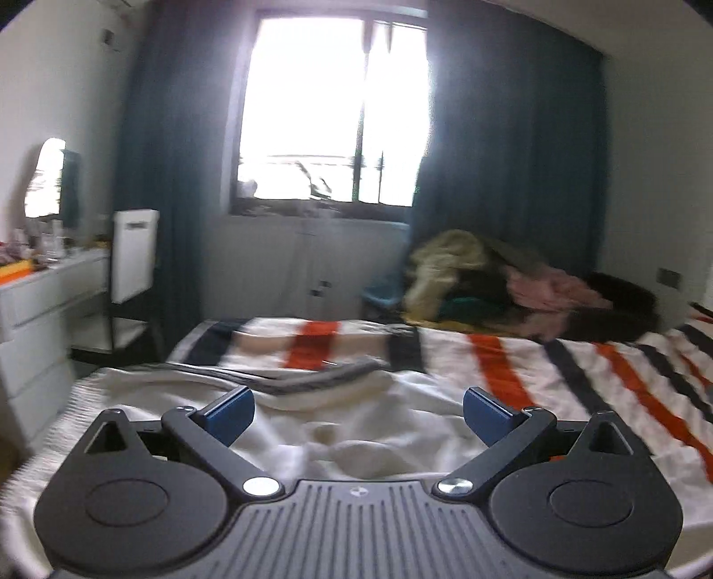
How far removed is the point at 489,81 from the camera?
1.519m

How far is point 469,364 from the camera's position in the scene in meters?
0.720

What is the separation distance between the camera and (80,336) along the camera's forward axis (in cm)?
112.2

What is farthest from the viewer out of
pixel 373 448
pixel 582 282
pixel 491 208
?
pixel 491 208

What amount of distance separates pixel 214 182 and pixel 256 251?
49.1 centimetres

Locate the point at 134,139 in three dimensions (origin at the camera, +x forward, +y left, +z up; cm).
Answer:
(147.6, 139.1, 104.9)

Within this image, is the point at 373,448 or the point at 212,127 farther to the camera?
the point at 212,127

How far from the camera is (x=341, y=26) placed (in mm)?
1576

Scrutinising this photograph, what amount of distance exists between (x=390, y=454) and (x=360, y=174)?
1.803m

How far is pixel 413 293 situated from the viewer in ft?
5.109

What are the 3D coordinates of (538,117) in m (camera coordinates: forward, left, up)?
(1.589, -1.096, 1.198)

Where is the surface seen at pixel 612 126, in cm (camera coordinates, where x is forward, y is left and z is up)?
(154.6, -174.7, 128.6)

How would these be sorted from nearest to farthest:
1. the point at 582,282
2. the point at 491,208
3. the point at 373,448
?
1. the point at 373,448
2. the point at 582,282
3. the point at 491,208

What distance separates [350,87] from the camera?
171.2cm

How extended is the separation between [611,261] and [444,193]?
1.262 metres

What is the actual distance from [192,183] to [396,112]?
1.268 meters

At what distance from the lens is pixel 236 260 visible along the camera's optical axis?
180.7cm

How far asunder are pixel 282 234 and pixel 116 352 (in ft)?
3.545

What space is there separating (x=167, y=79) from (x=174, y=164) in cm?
61.1

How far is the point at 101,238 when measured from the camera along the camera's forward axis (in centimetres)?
135.8

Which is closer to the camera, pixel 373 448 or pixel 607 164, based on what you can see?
pixel 373 448

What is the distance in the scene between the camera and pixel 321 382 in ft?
1.586

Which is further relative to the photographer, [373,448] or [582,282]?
[582,282]
